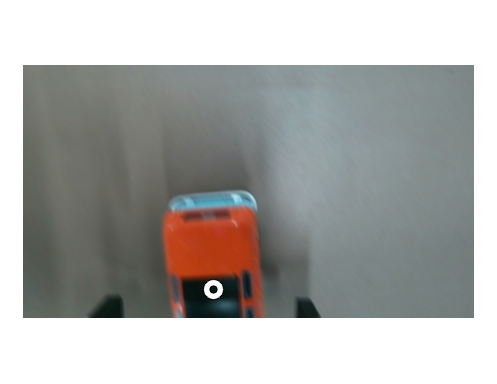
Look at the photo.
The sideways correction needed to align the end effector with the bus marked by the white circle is 0.2 cm to the right.
